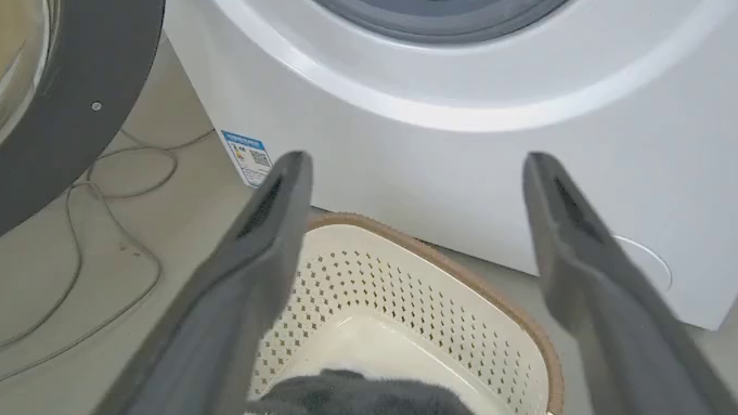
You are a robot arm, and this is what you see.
From this vantage point, how far off is point (716, 237)?
a) 29 cm
b) 43 cm
c) 64 cm
d) 95 cm
Answer:
b
Depth ordering question: point (209, 372) in front of point (162, 75) relative to the camera?
a) No
b) Yes
Answer:
b
Could you work out the distance between point (716, 237) and point (162, 75)?
a) 301 cm
b) 104 cm
c) 211 cm
d) 148 cm
Answer:
b
Measure how far point (425, 251) and point (397, 331) are from each other.
a) 15 cm
b) 30 cm
c) 120 cm
d) 60 cm
Answer:
a
Which one is farther, camera-wise: point (693, 360) or point (397, 331)?
a) point (397, 331)
b) point (693, 360)
Answer:
a
Measure how far point (340, 104) and point (693, 360) are from each other.
a) 73 cm
b) 49 cm
Answer:
b
